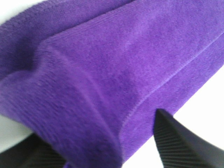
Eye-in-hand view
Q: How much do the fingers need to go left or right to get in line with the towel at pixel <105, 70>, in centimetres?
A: left 0.4
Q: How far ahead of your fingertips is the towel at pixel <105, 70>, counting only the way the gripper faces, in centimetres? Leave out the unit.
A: 1.2
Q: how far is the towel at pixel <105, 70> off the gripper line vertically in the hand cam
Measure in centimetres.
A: up 3.4
